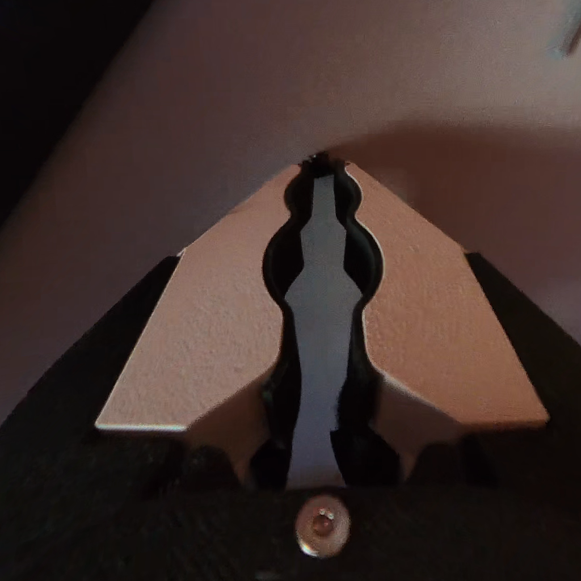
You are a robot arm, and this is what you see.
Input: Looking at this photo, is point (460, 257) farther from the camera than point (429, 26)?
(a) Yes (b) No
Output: (b)
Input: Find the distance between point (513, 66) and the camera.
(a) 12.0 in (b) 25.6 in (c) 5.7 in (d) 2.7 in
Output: (c)
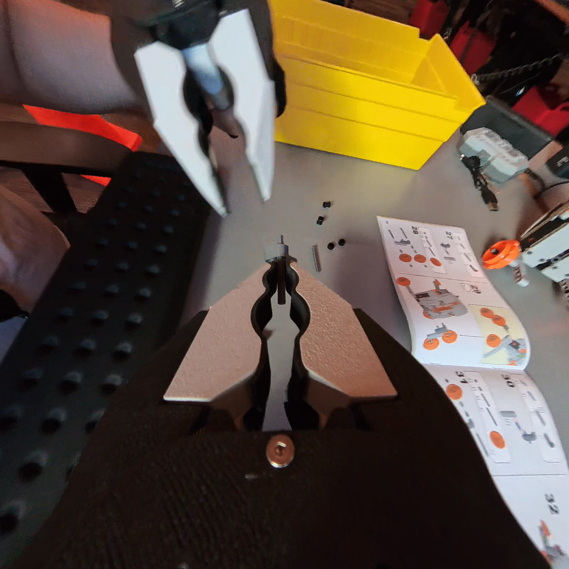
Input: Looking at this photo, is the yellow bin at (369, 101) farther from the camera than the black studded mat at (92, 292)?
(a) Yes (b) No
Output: (a)
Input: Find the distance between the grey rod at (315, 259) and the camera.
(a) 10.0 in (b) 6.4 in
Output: (a)
